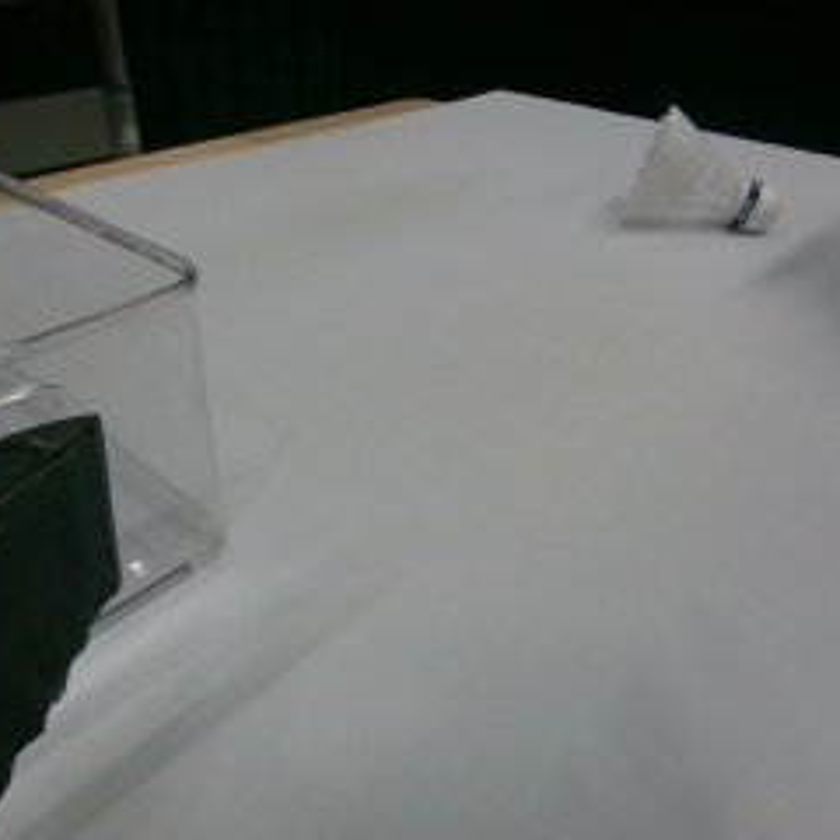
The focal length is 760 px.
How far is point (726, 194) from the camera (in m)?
0.408
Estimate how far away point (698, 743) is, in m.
0.162
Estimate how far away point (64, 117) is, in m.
1.597
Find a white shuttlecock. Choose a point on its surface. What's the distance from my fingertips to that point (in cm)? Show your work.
Where the fingertips would meet: at (481, 470), depth ~ 11.4 cm
White shuttlecock: at (691, 187), depth ~ 41.1 cm
Ahead = object depth - fingertip depth = 41.1 - 11.4 = 29.7 cm
Right of the fingertips ~ 13.9 cm
Down from the fingertips ~ -13.4 cm
Distance = sqrt(ahead**2 + right**2 + down**2) = sqrt(29.7**2 + 13.9**2 + (-13.4)**2) = 35.4 cm
